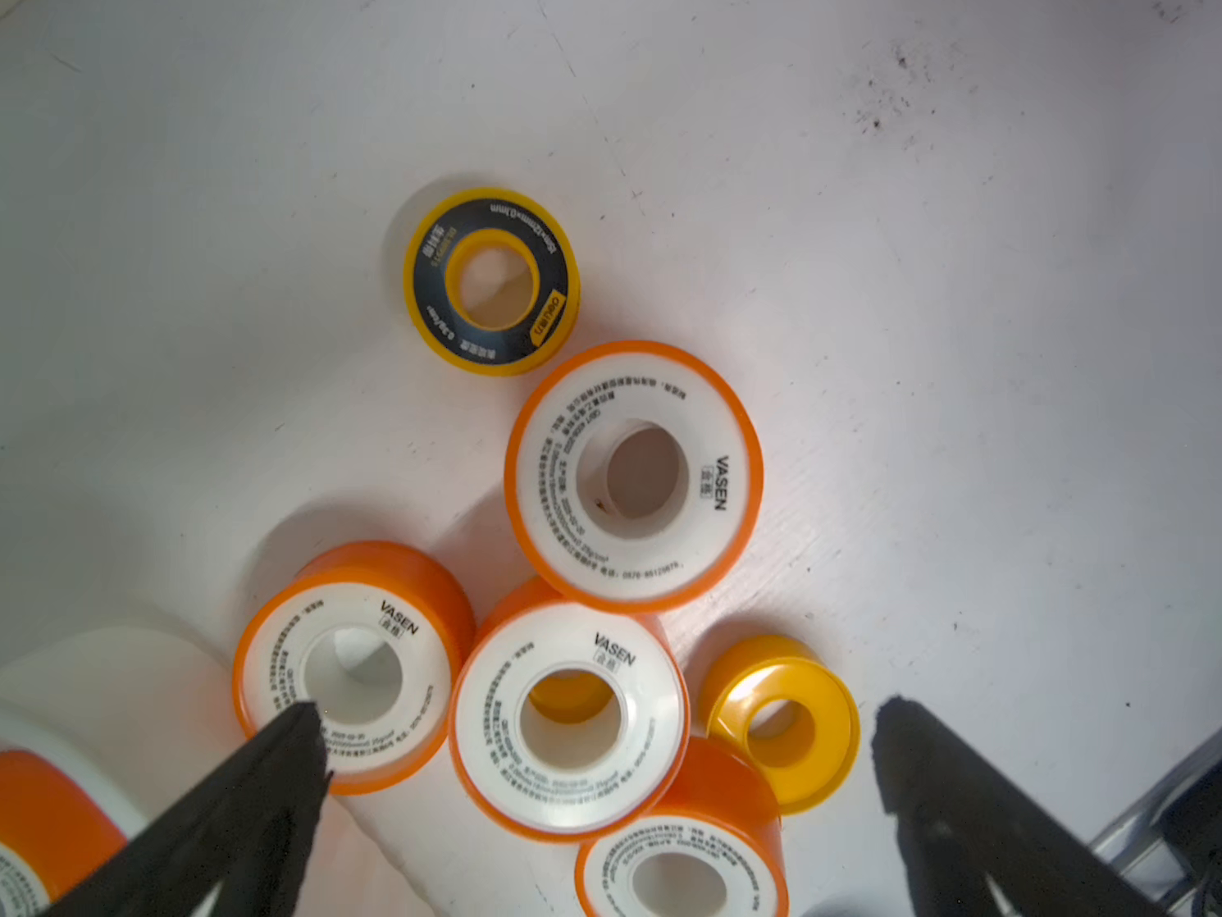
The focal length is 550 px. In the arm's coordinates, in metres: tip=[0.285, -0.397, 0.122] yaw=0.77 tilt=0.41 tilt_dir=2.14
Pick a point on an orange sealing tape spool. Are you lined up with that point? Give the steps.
Orange sealing tape spool: pixel (382, 631)
Going straight down, the gripper lands at: (601, 601)
Offset right in the image ≈ -0.068 m
Offset up in the image ≈ -0.019 m
Image right, in the arm's axes = (cos(yaw), sin(yaw)) = (cos(0.77), sin(0.77)) = (0.718, 0.696)
Image up, in the arm's axes = (-sin(yaw), cos(yaw)) = (-0.696, 0.718)
Move = offset right * image right + offset up * image up = -0.068 * (0.718, 0.696) + (-0.019) * (-0.696, 0.718) = (-0.036, -0.061) m
Goal = tip + move = (0.285, -0.397) + (-0.036, -0.061) = (0.249, -0.458) m
Length of the move = sqrt((-0.036)^2 + (-0.061)^2) = 0.071 m
Lined up (within 0.02 m)? 0.071 >= 0.02, so no
